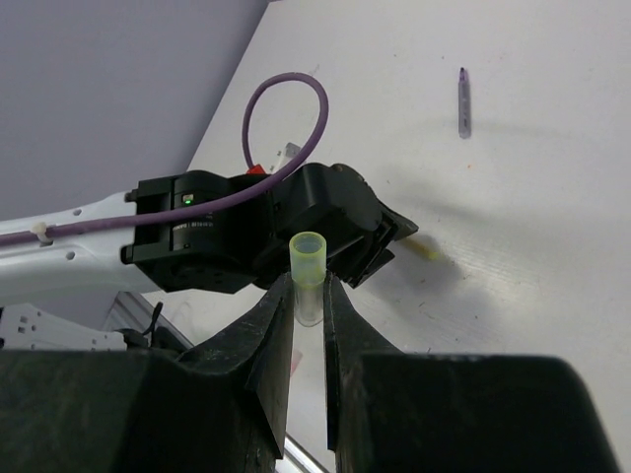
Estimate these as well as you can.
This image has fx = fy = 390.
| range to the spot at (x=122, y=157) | 764mm |
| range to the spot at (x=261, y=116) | 744mm |
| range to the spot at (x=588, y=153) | 396mm |
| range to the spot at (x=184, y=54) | 796mm |
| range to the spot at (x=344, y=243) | 282mm |
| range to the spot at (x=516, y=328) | 385mm |
